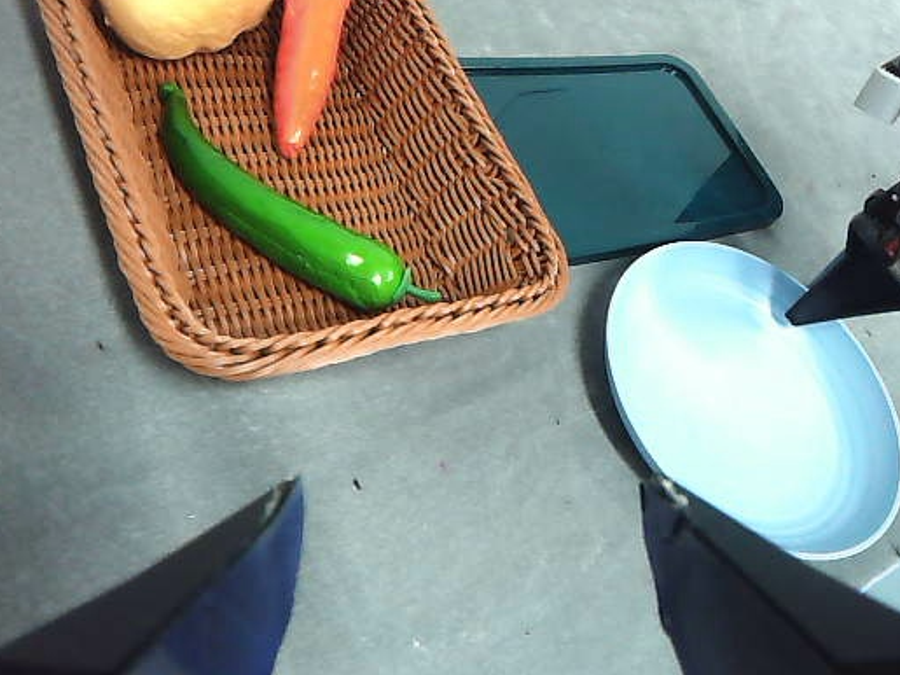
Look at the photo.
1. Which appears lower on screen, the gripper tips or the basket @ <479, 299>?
the gripper tips
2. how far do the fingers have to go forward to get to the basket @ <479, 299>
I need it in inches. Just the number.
8.3
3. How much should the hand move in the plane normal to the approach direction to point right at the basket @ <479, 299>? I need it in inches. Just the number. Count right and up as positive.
[0.1, -1.2]
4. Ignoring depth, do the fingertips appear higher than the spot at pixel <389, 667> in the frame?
yes
